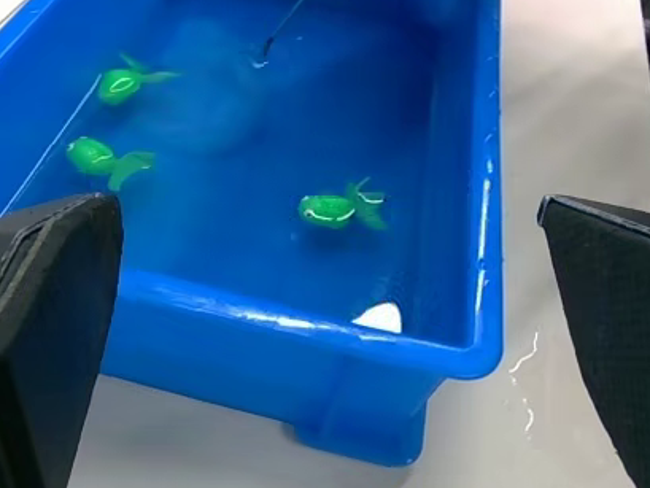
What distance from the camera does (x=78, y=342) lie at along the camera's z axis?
75mm

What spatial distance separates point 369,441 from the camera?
21.9 cm

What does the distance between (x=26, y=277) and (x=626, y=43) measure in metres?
0.46

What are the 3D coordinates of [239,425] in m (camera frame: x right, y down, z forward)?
(-0.032, 0.066, 0.224)

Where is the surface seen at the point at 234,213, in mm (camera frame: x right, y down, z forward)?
(-39, -13, 261)

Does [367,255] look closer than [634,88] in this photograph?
Yes

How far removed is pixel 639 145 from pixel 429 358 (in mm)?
270

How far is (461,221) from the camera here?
0.21m

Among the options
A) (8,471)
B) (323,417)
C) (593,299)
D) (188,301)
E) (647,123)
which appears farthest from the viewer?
(647,123)

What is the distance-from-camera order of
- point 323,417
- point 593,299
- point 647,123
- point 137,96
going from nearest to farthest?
1. point 593,299
2. point 323,417
3. point 137,96
4. point 647,123

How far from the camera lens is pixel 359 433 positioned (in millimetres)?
215

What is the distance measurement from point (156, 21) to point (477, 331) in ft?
0.84

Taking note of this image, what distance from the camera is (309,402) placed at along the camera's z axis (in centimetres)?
20.4

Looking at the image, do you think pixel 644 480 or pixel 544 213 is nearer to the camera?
pixel 644 480

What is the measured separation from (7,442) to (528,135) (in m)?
0.33

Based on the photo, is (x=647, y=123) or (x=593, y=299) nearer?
(x=593, y=299)

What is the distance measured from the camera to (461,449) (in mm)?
234

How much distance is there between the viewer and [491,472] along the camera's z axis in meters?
0.23

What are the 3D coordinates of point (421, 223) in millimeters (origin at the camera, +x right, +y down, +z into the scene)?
(41, -9, 270)

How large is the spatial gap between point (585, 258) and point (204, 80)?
0.26 m

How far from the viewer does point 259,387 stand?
20.3cm

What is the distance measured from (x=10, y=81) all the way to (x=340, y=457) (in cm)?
18.4

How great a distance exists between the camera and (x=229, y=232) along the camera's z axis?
255mm
